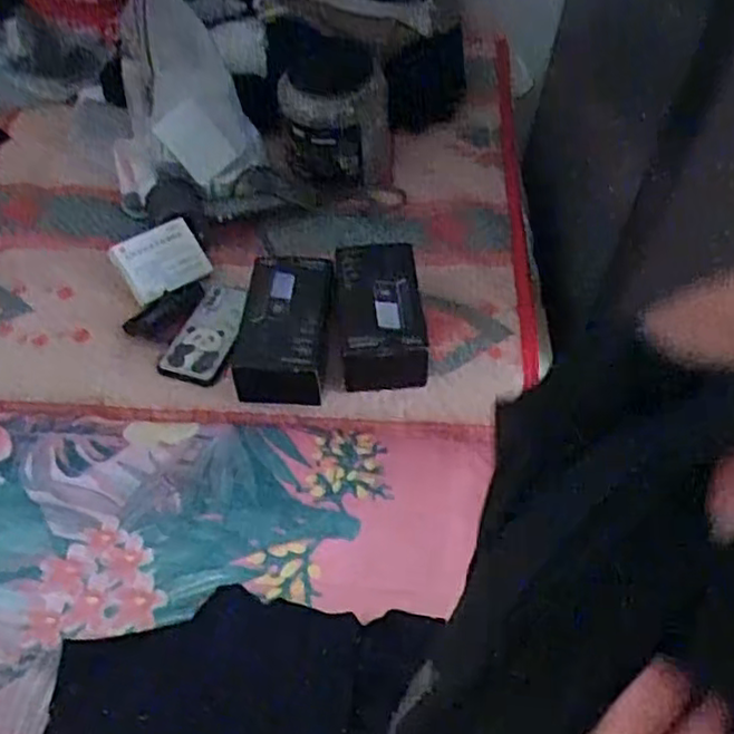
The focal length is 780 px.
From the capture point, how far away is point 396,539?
2.664ft

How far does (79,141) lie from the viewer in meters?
1.231

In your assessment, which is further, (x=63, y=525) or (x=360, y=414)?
(x=360, y=414)

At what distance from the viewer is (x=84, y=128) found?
1.229m

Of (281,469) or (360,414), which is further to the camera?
(360,414)

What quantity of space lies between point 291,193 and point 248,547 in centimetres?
56.1

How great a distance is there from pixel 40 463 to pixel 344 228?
1.817ft

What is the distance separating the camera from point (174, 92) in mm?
1108

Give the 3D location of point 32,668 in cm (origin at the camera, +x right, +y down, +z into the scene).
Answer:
(-30.7, 27.7, 71.7)

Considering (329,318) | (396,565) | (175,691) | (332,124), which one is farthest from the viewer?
(332,124)

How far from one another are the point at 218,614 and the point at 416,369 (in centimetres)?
35.4

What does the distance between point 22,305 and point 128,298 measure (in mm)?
132

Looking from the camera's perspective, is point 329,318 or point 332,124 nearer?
point 329,318

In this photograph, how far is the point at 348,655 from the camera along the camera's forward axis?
28.29 inches

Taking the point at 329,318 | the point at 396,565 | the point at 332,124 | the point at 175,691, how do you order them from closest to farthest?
the point at 175,691 < the point at 396,565 < the point at 329,318 < the point at 332,124

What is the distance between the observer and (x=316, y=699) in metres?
0.701

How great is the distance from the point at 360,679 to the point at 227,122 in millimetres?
787

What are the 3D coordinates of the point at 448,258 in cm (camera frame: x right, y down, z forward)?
(11.7, -15.5, 111.1)

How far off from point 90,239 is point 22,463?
1.225 feet

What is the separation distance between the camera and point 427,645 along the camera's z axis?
708mm

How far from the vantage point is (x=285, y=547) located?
31.37 inches

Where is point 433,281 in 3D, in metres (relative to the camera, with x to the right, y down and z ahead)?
(0.088, -0.114, 1.038)

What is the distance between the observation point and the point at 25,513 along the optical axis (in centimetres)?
80.6
